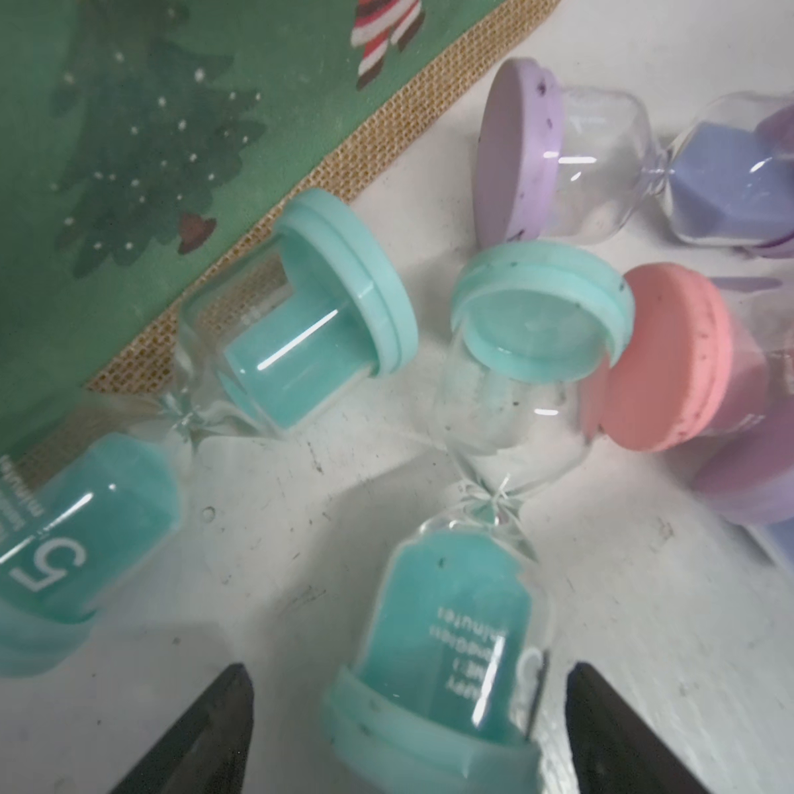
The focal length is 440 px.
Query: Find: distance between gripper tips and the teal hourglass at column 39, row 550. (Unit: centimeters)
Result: About 6.7 centimetres.
